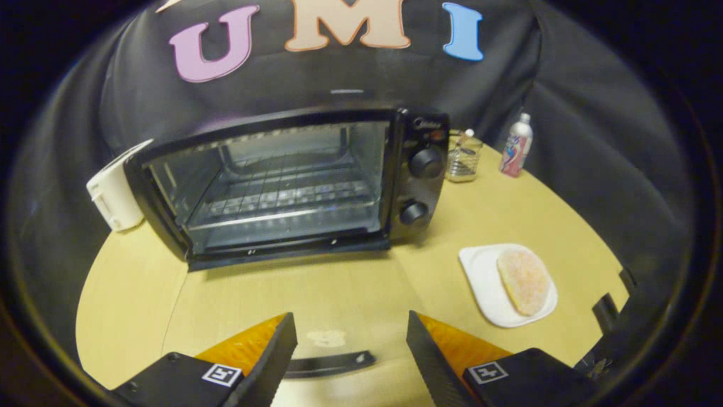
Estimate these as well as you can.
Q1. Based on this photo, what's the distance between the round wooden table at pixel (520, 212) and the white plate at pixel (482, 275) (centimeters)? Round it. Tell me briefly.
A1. The distance is about 23 cm.

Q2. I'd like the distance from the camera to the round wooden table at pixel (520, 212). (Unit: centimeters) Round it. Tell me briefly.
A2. The depth is 39 cm.

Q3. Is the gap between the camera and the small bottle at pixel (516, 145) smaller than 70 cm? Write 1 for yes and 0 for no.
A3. 1

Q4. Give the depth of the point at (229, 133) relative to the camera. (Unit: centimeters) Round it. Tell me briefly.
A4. Somewhere near 16 cm.

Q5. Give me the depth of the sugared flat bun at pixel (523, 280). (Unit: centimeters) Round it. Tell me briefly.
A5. Around 24 cm.

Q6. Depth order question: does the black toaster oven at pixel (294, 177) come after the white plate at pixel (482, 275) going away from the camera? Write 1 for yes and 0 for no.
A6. 1

